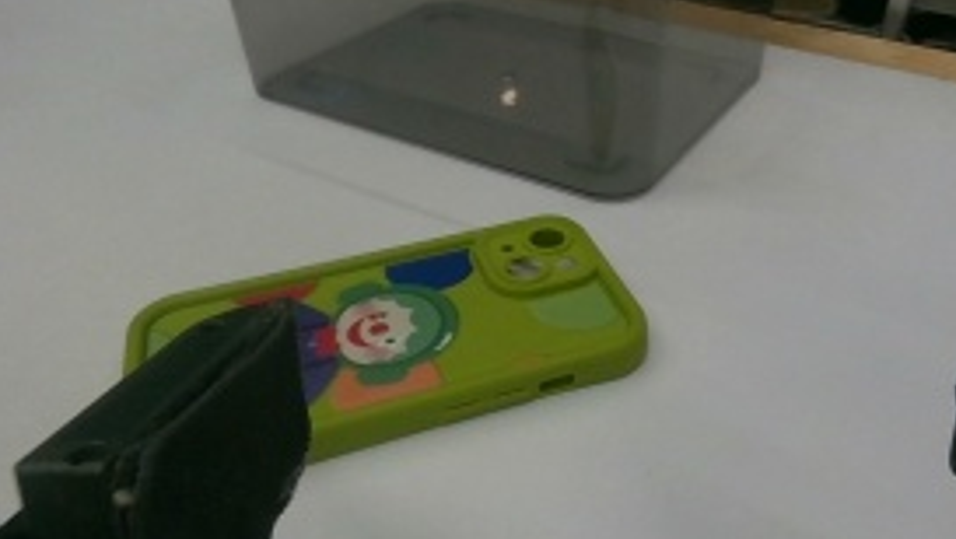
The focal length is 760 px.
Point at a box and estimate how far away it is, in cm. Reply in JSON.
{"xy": [456, 8], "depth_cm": 28.8}
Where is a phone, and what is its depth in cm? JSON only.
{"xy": [474, 323], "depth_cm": 23.4}
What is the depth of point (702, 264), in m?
0.273
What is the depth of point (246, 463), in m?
0.076
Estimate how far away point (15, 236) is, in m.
0.293
